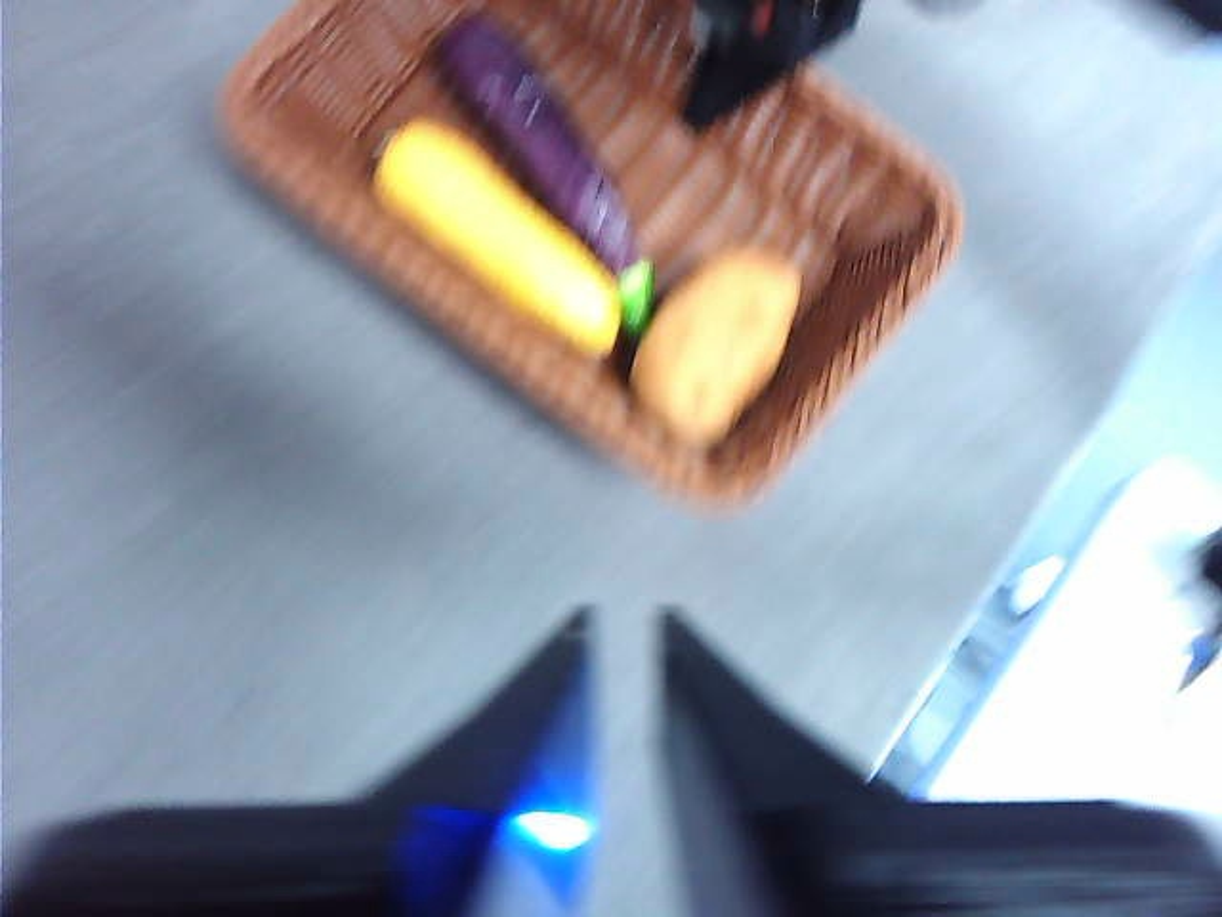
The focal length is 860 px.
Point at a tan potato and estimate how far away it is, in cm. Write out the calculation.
Location: (715, 346)
Edge pixels: (665, 300), (770, 379)
Size in the image = √((770 - 665)² + (379 - 300)²) = 131 px
True size ≈ 7.2 cm
Distance = focal length × true size / size in the image = 860 × 7.2 / 131 = 47.3 cm
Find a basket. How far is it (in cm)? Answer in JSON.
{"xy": [285, 153], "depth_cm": 44.1}
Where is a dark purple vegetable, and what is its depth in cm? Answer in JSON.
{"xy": [545, 153], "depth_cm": 47.0}
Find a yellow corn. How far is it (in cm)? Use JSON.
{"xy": [487, 230], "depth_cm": 45.0}
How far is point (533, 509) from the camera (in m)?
0.46
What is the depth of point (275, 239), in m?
0.49
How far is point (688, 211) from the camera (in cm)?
51.4
